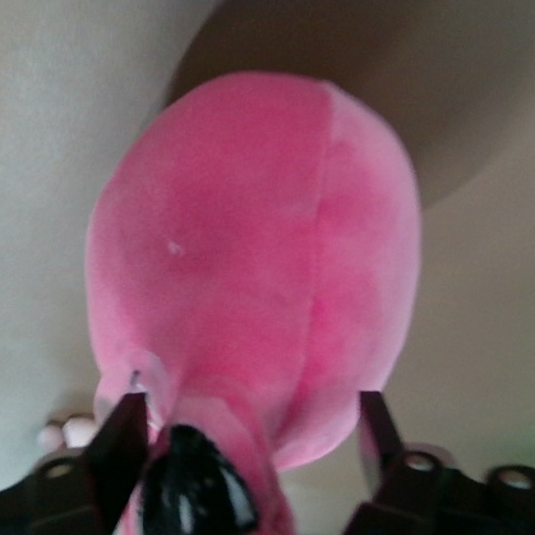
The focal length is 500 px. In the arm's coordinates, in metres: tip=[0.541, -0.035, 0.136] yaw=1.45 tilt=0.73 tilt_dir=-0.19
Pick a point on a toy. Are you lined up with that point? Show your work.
Toy: at (259, 268)
Spot straight below the gripper: (278, 146)
Error right in the picture ≈ 0.001 m
Error up in the picture ≈ 0.040 m, ignoring height (the point only appears below the landing spot because of the viewpoint)
Picture right, in the arm's axes = (cos(yaw), sin(yaw)) = (cos(1.45), sin(1.45)) = (0.121, 0.993)
Picture up, in the arm's axes = (-sin(yaw), cos(yaw)) = (-0.993, 0.121)
Move = error right * picture right + error up * picture up = 0.001 * (0.121, 0.993) + 0.040 * (-0.993, 0.121) = (-0.040, 0.006) m
Target = tip + move = (0.541, -0.035) + (-0.040, 0.006) = (0.501, -0.029) m
Length of the move = sqrt((-0.040)^2 + 0.006^2) = 0.040 m
Lined up (within 0.02 m)? 0.040 >= 0.02, so no
